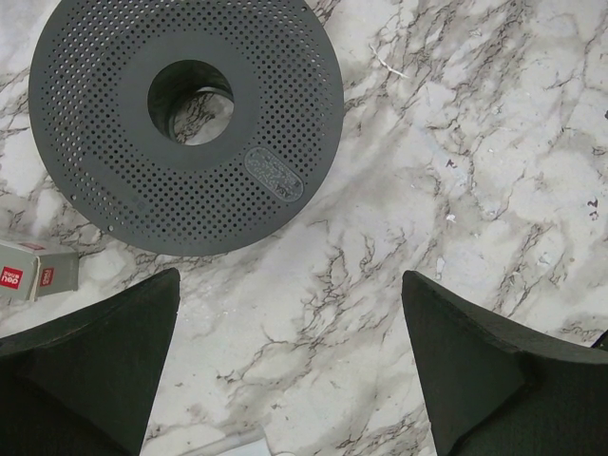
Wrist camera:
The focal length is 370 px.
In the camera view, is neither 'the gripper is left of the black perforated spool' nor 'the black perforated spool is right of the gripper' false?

no

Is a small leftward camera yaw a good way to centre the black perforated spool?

yes

